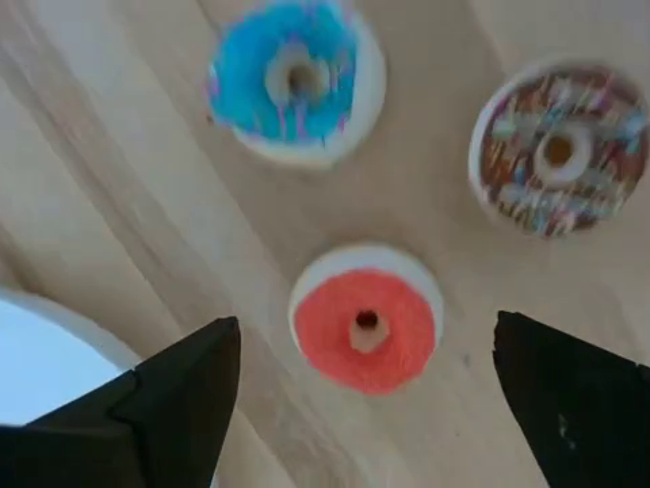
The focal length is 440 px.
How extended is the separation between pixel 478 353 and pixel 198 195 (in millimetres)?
112

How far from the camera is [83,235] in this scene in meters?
0.160

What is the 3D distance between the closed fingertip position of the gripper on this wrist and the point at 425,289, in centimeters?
4.3

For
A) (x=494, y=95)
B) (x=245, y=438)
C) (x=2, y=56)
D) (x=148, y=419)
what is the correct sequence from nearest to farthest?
(x=148, y=419) < (x=494, y=95) < (x=2, y=56) < (x=245, y=438)

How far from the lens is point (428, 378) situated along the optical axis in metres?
0.159

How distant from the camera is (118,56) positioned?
0.465 ft

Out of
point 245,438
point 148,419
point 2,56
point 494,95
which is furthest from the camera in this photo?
point 245,438

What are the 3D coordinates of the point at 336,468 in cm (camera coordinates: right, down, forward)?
(0.5, 8.9, 17.3)

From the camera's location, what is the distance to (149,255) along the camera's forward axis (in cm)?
15.9

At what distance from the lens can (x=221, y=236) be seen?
0.154 meters

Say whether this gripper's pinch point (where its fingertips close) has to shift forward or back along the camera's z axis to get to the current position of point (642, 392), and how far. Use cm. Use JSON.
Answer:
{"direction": "back", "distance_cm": 4.5}

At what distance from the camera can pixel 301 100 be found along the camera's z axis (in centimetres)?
12.2

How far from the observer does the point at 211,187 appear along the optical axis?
5.90 inches

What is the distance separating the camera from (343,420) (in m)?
0.167

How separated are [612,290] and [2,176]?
0.216 meters

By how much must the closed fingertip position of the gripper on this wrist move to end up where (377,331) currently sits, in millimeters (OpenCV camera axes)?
(6, 7, 26)

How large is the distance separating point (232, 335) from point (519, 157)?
0.290 ft

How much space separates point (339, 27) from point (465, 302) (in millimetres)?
96

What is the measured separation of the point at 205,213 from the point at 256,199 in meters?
0.019

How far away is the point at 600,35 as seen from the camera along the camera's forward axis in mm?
126

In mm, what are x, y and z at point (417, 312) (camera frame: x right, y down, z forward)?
(27, 20, 130)

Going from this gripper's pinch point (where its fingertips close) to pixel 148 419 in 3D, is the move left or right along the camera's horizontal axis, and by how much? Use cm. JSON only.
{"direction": "left", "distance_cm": 3.5}

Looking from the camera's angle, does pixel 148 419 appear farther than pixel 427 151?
No

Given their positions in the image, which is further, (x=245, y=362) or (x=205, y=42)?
(x=245, y=362)

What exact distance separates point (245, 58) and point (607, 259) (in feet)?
0.421

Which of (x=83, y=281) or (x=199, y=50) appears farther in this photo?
(x=83, y=281)

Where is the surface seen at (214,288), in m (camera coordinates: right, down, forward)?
(-0.040, 0.016, 0.159)
